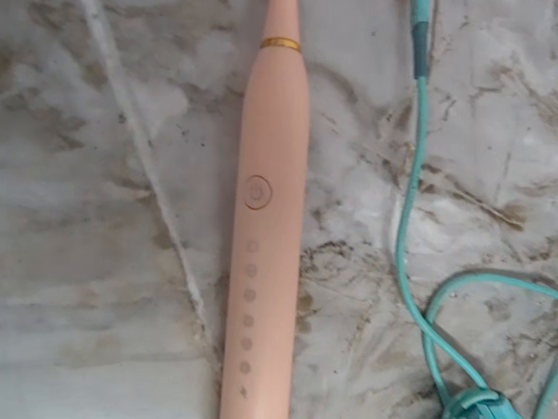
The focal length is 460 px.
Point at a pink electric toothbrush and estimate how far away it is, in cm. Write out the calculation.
Pixel: (275, 116)
Endpoints: (240, 138), (307, 143)
Apparent span = sqrt((307 - 240)^2 + (143 - 138)^2) = 67 px
Real span ≈ 2.3 cm
Distance from the camera = focal length * real span / apparent span = 460 * 2.3 / 67 = 15.8 cm
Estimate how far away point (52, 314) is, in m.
0.146
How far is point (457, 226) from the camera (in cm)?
21.8
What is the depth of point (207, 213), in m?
0.165
